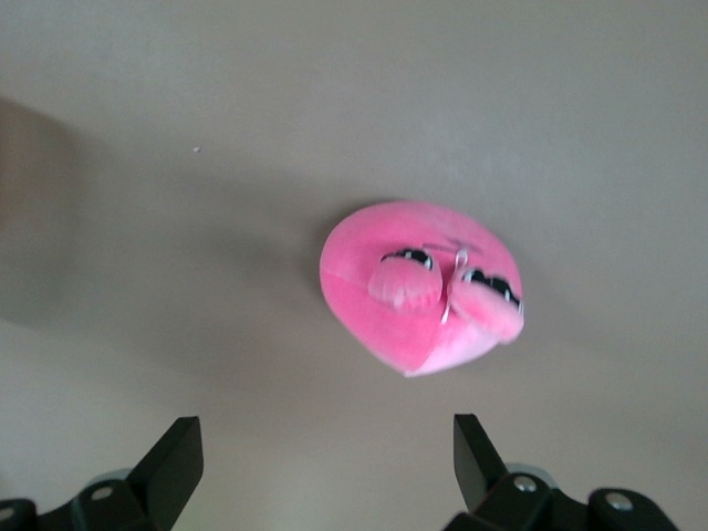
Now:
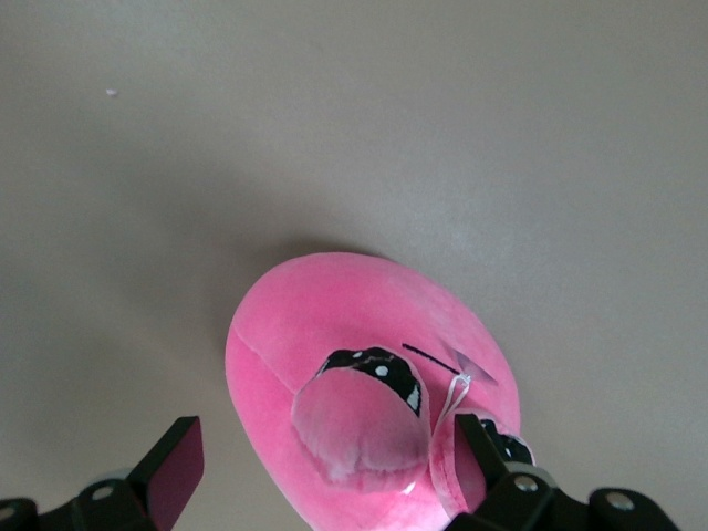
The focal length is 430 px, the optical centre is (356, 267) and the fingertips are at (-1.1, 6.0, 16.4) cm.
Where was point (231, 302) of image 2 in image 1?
[314, 260]
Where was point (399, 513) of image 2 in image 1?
[445, 336]
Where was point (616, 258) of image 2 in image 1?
[571, 151]
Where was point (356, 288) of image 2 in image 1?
[387, 222]
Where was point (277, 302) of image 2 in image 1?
[344, 244]
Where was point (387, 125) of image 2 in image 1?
[380, 111]
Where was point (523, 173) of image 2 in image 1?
[485, 112]
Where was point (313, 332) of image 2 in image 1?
[369, 253]
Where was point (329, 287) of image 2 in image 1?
[371, 226]
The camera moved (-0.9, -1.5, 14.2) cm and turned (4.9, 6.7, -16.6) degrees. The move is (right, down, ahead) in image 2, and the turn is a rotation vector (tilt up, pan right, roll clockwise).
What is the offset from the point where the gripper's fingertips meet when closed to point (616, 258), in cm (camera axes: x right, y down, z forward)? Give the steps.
Same point in image 1: (571, 151)
Lens distortion: small
With the camera's turn undone = (571, 151) rotated by (-4.9, -6.7, 16.6) degrees = (527, 249)
Disparity in x = 527 - 616 = -89 px
Pixels from centre = 527 - 356 = 171 px
Depth = (focal length * move right - pixels from centre * move ahead) / disparity = (430 * (-0.9) - 171 * 14.2) / (-89) = (-387 - 2428.2) / (-89) = -2815.2 / (-89) = 31.6 cm
Right of the camera ~ 19.3 cm
Down from the camera ~ -0.7 cm
Offset = (right, down, depth) - fingertips = (19.3, -0.7, 31.6) - (-1.1, 6.0, 16.4) = (20.4, -6.7, 15.2) cm
Is that point where the fingertips would close? no
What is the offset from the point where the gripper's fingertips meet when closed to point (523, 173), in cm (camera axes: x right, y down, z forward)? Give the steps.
Same point in image 1: (485, 112)
Lens distortion: small
With the camera's turn undone = (485, 112) rotated by (-4.9, -6.7, 16.6) degrees = (461, 190)
Disparity in x = 461 - 523 = -62 px
Pixels from centre = 461 - 356 = 105 px
Depth = (focal length * move right - pixels from centre * move ahead) / disparity = (430 * (-0.9) - 105 * 14.2) / (-62) = (-387 - 1491) / (-62) = -1878 / (-62) = 30.3 cm
Right of the camera ~ 11.9 cm
Down from the camera ~ -6.7 cm
Offset = (right, down, depth) - fingertips = (11.9, -6.7, 30.3) - (-1.1, 6.0, 16.4) = (13.0, -12.7, 13.9) cm
Is that point where the fingertips would close? no
